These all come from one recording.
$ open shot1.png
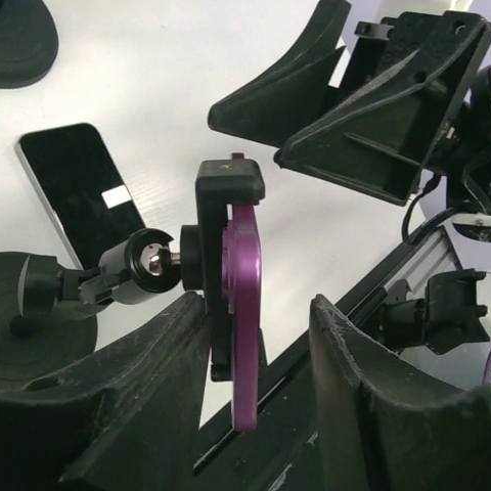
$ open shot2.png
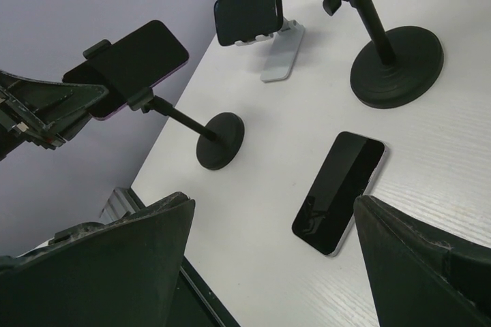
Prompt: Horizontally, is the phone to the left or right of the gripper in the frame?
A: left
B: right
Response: B

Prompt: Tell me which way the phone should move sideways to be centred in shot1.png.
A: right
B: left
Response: A

